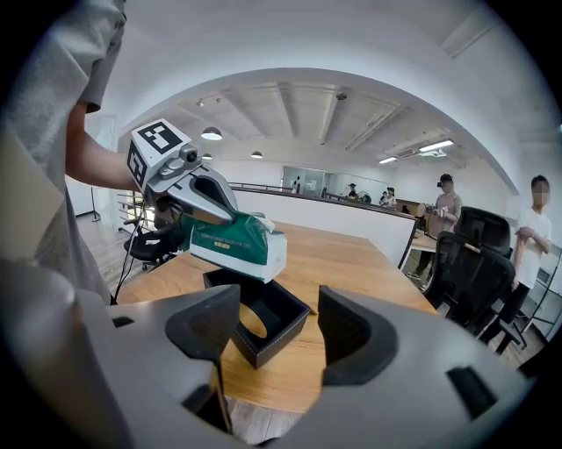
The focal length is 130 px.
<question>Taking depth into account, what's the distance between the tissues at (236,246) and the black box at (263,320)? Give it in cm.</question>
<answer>Just about 23.0 cm.</answer>
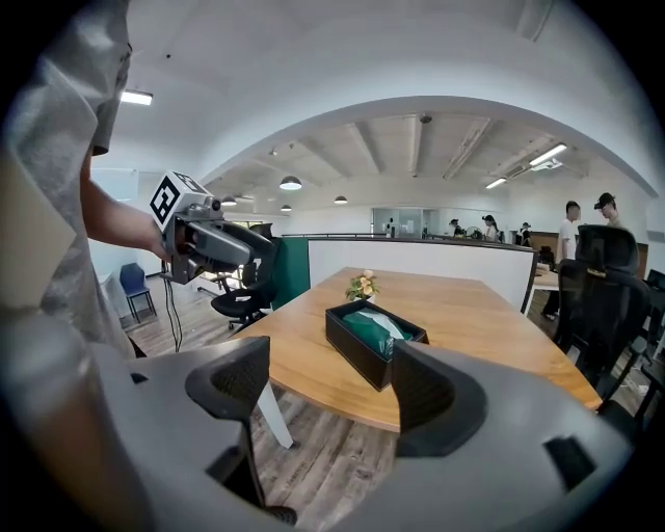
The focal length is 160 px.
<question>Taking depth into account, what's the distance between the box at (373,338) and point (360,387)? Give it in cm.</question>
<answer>Just about 10.4 cm.</answer>
